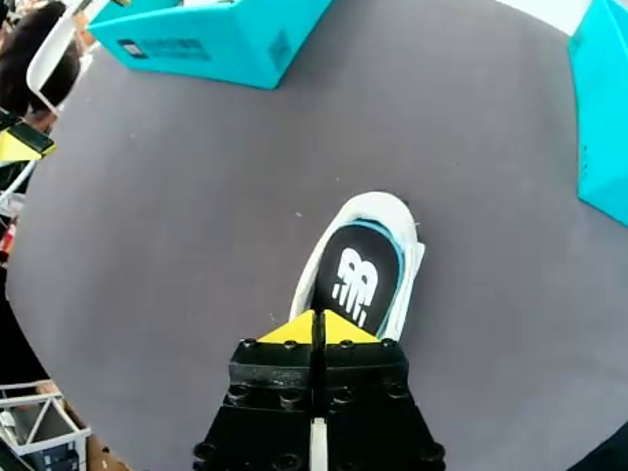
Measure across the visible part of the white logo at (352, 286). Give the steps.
Actual size ~ 2.7 cm
Edges: (337, 282), (374, 292)
Apparent size = sqrt((374 - 337)**2 + (292 - 282)**2) = 38 px
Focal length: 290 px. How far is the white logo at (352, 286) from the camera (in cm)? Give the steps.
Depth = focal length * actual size / apparent size = 290 * 2.7 / 38 = 20.6 cm
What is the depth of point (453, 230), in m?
0.27
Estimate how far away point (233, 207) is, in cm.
31.5
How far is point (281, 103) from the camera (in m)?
0.34
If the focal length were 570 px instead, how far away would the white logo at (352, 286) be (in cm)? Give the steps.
Depth = focal length * actual size / apparent size = 570 * 2.7 / 38 = 40.5 cm
